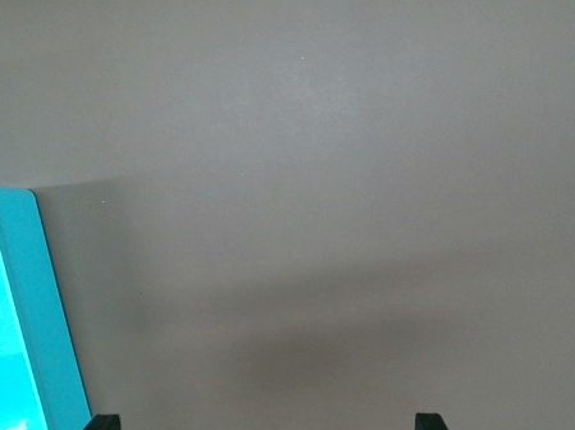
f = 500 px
- What distance is the surface at (507, 219) from the camera at?
- 559 mm
- Need depth of the surface at (552, 248) from the camera.
- 559 mm
- The surface at (405, 242) and the surface at (507, 219): distance?
- 119 mm
- I'm checking: the surface at (27, 191) further than 1000 mm from the camera?
- No
- Now find how far the surface at (415, 257) is from the surface at (552, 248).
- 158 mm
- What is the distance between the camera and the surface at (415, 257)?
- 569 mm
- Camera distance of the surface at (21, 375)?
- 610 mm
